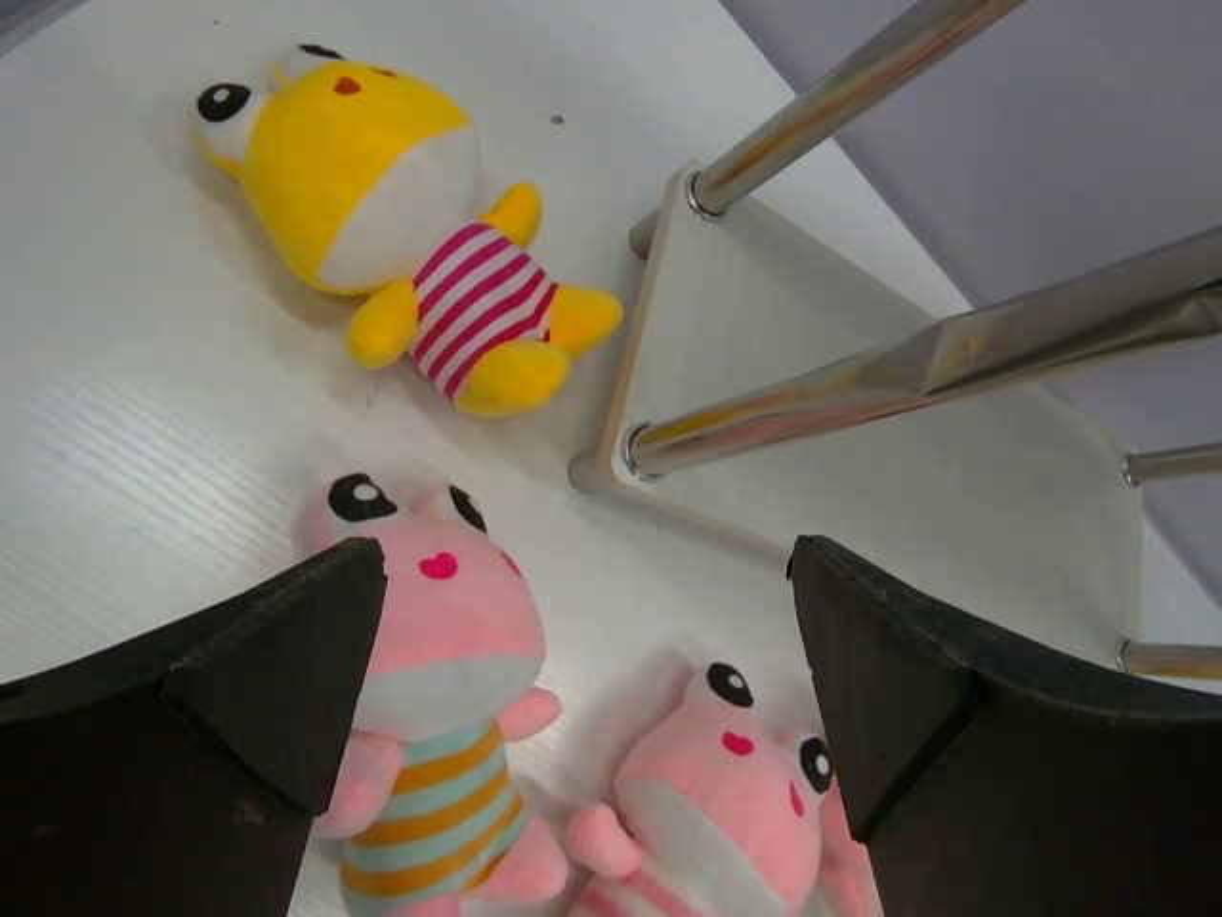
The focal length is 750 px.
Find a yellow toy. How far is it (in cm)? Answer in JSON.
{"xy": [354, 161], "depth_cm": 31.1}
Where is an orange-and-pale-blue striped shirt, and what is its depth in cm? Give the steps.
Pixel: (451, 816)
Endpoints: (347, 844), (517, 794)
Size in pixels = √((517 − 347)² + (844 − 794)²) = 177 px
Actual size ≈ 7.4 cm
Distance = focal length × actual size / size in pixels = 750 × 7.4 / 177 = 31.4 cm
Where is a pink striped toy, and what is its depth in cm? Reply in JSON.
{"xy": [728, 830], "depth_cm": 34.7}
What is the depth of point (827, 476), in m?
0.434
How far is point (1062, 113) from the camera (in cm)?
51.2
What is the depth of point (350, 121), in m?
0.312
